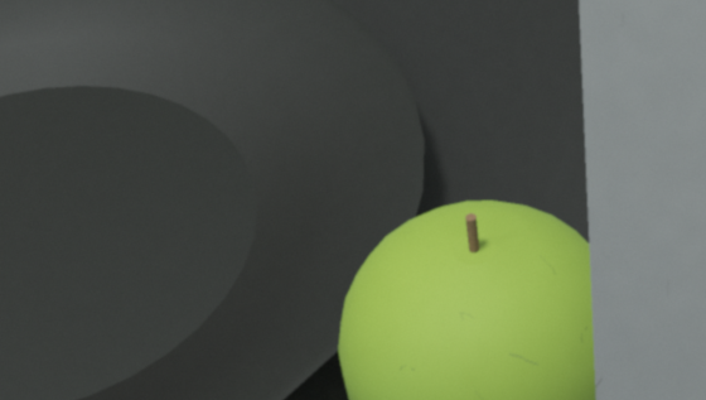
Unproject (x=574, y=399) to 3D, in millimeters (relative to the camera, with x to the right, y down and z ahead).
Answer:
(49, 45, 392)

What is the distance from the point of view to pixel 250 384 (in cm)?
43.8

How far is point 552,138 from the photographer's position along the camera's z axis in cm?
51.7

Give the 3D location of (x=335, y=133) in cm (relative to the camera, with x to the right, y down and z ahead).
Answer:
(-0.5, -1.9, 50.9)

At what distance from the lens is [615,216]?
313 mm

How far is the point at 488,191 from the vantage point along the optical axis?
50.4cm

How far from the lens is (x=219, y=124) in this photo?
533 mm

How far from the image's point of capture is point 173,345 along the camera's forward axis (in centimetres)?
47.0

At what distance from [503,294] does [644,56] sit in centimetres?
11.3

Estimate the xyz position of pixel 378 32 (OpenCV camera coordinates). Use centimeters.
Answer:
(0.8, -5.4, 56.4)

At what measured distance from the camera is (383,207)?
476mm

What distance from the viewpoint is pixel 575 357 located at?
39.0cm

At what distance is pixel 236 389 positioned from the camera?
0.438m
